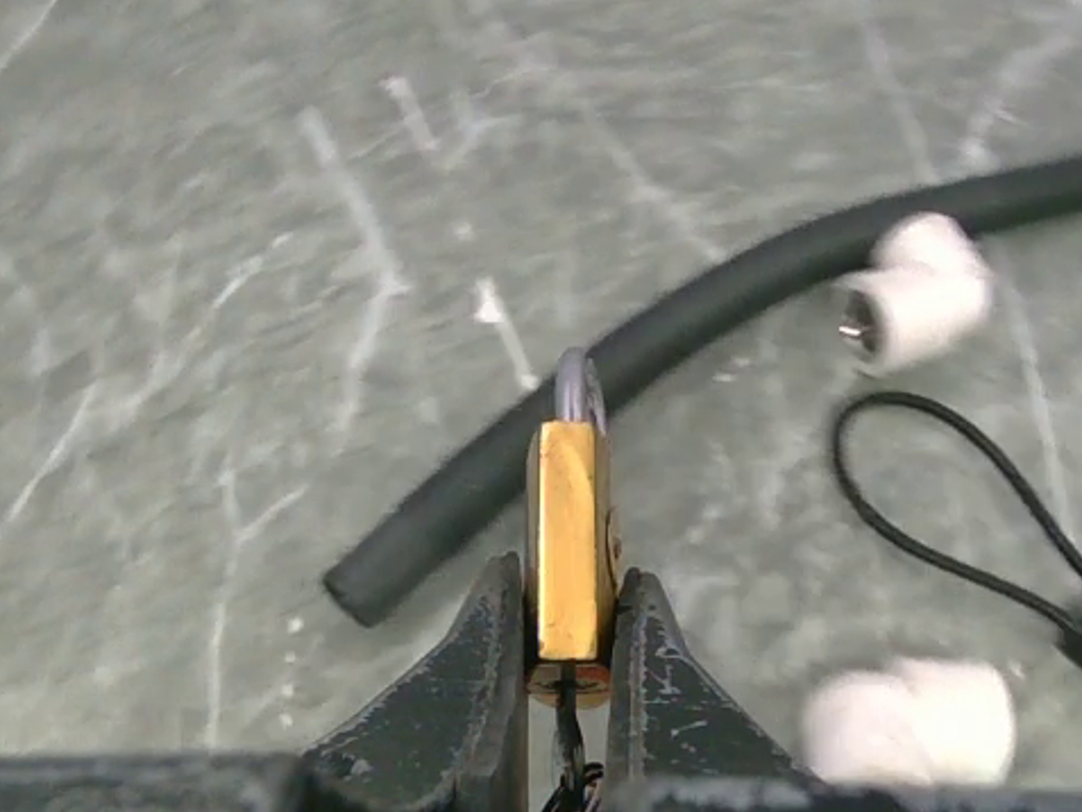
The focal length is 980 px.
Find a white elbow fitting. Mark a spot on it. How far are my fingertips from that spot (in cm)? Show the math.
Where the fingertips would meet: at (587, 588), depth ~ 14.9 cm
White elbow fitting: at (922, 295), depth ~ 35.2 cm
Ahead = object depth - fingertip depth = 35.2 - 14.9 = 20.3 cm
Right of the fingertips ~ 11.2 cm
Down from the fingertips ~ -8.1 cm
Total distance = sqrt(ahead**2 + right**2 + down**2) = sqrt(20.3**2 + 11.2**2 + (-8.1)**2) = 24.6 cm
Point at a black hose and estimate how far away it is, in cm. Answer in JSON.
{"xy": [1001, 200], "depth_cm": 40.0}
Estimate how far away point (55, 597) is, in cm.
30.2
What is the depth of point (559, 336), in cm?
36.7
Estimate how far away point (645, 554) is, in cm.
33.1
